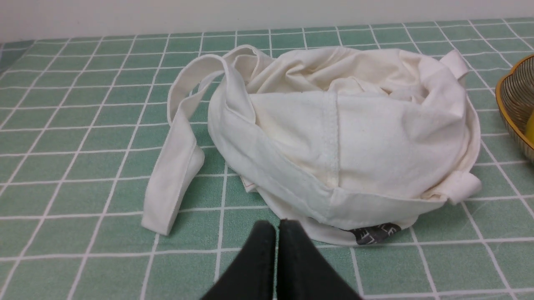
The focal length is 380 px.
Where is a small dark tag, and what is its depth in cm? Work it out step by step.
Location: (374, 233)
Edge pixels: (355, 238), (401, 229)
Size in the image = √((401 - 355)² + (238 - 229)²) = 47 px
Actual size ≈ 3.3 cm
Distance = focal length · actual size / size in the image = 380 · 3.3 / 47 = 26.7 cm
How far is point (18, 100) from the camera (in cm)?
41.5
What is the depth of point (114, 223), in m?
0.29
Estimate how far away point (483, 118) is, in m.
0.38
